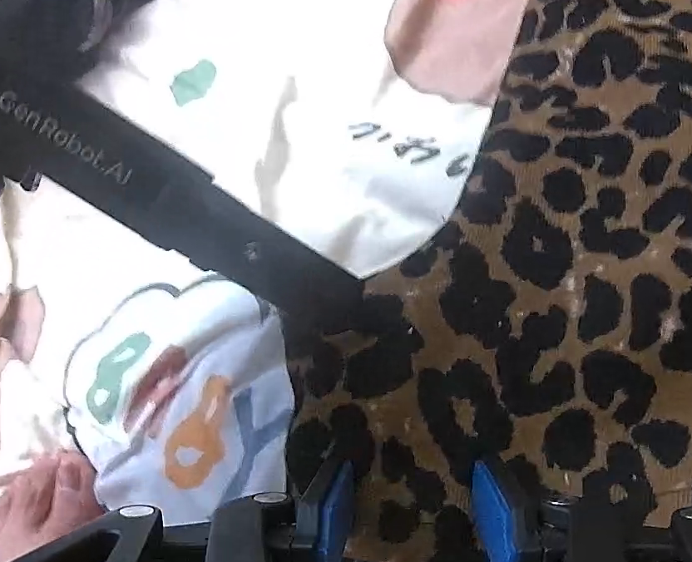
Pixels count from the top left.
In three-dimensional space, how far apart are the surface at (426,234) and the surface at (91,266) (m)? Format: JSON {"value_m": 0.210}
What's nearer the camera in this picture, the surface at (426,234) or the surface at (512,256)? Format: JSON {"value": "surface at (512,256)"}
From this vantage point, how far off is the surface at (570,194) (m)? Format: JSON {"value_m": 0.191}
